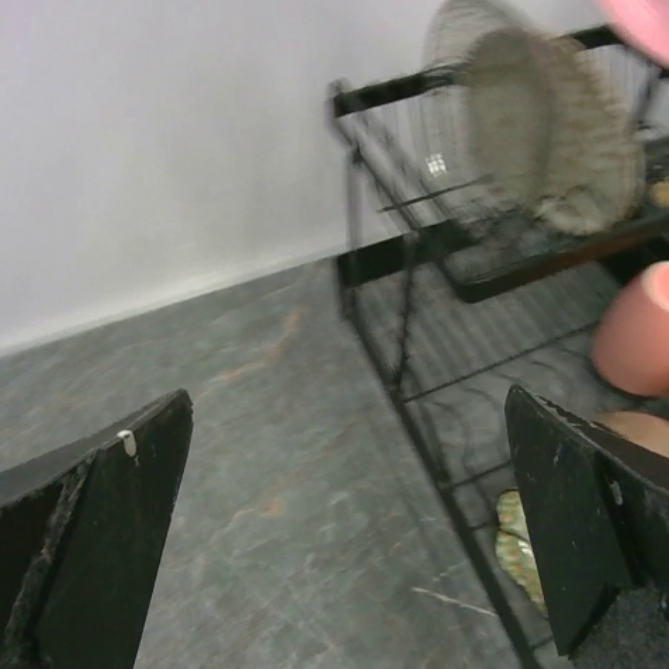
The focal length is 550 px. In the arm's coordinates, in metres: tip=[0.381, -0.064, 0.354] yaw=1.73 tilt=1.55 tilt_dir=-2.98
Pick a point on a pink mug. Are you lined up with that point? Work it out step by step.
Pink mug: at (655, 325)
Spot straight below the gripper: (387, 636)
Error right in the picture ~ 0.224 m
Error up in the picture ~ 0.198 m
Picture right, in the arm's axes = (cos(yaw), sin(yaw)) = (cos(1.73), sin(1.73)) = (-0.159, 0.987)
Picture up, in the arm's axes = (-sin(yaw), cos(yaw)) = (-0.987, -0.159)
Move = error right * picture right + error up * picture up = 0.224 * (-0.159, 0.987) + 0.198 * (-0.987, -0.159) = (-0.231, 0.190) m
Target = tip + move = (0.381, -0.064) + (-0.231, 0.190) = (0.150, 0.126) m
Distance to move = sqrt((-0.231)**2 + 0.190**2) = 0.299 m
Lined up (within 0.02 m)? 0.299 >= 0.02, so no
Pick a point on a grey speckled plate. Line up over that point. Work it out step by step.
Grey speckled plate: at (543, 128)
Spot straight below the gripper: (387, 636)
Error right in the picture ~ 0.102 m
Error up in the picture ~ 0.193 m
Picture right, in the arm's axes = (cos(yaw), sin(yaw)) = (cos(1.73), sin(1.73)) = (-0.159, 0.987)
Picture up, in the arm's axes = (-sin(yaw), cos(yaw)) = (-0.987, -0.159)
Move = error right * picture right + error up * picture up = 0.102 * (-0.159, 0.987) + 0.193 * (-0.987, -0.159) = (-0.207, 0.070) m
Target = tip + move = (0.381, -0.064) + (-0.207, 0.070) = (0.174, 0.006) m
Distance to move = sqrt((-0.207)**2 + 0.070**2) = 0.219 m
Lined up to begin with (within 0.02 m)? 0.219 >= 0.02, so no
